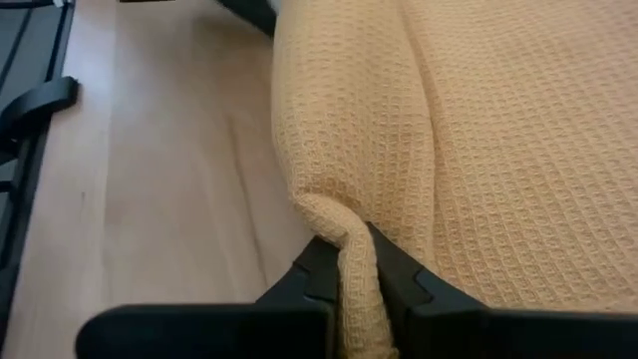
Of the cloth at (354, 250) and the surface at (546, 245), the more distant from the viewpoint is the surface at (546, 245).
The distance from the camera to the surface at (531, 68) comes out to 164 millimetres.
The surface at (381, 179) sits 114 millimetres from the camera.
